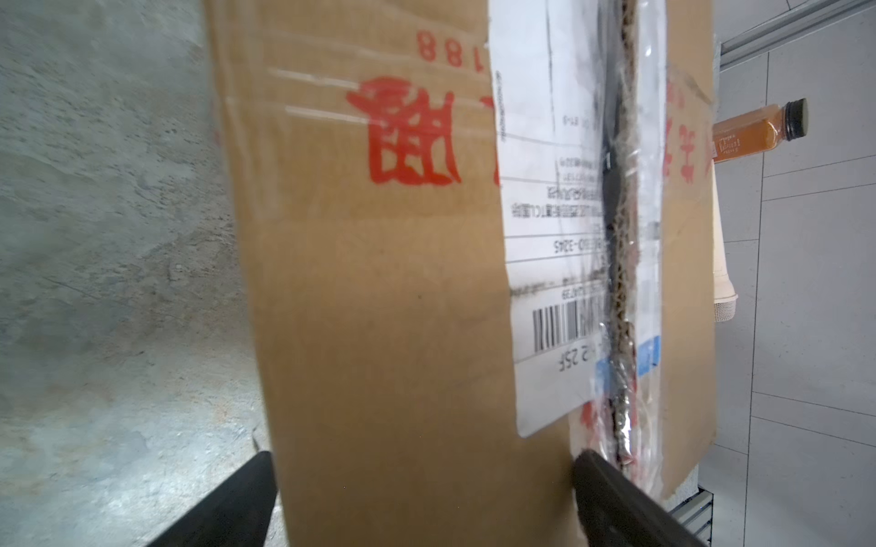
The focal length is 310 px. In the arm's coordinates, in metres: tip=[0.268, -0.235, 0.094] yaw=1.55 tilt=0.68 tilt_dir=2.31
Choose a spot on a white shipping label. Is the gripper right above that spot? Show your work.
White shipping label: at (543, 35)
Spot straight below the gripper: (336, 384)
Offset right in the picture ~ 0.020 m
Offset up in the picture ~ 0.113 m
Picture right, in the arm's axes = (cos(yaw), sin(yaw)) = (cos(1.55), sin(1.55)) = (0.021, 1.000)
Picture up, in the arm's axes = (-sin(yaw), cos(yaw)) = (-1.000, 0.021)
Move = offset right * picture right + offset up * picture up = 0.020 * (0.021, 1.000) + 0.113 * (-1.000, 0.021) = (-0.113, 0.022) m
Target = tip + move = (0.268, -0.235) + (-0.113, 0.022) = (0.155, -0.213) m
Length of the move = sqrt((-0.113)**2 + 0.022**2) = 0.115 m
Lined up (within 0.02 m)? 0.115 >= 0.02, so no
